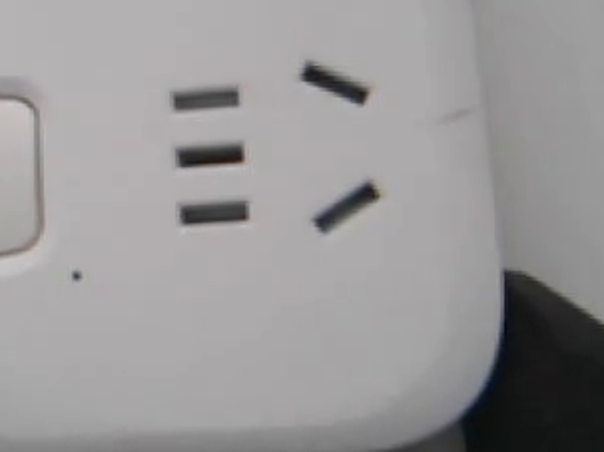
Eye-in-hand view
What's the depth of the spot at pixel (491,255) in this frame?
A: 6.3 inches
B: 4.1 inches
B
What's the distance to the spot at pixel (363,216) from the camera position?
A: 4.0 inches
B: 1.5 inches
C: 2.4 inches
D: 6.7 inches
A
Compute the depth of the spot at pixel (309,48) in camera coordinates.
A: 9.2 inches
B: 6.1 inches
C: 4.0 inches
C
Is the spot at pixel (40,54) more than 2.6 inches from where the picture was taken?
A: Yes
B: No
A
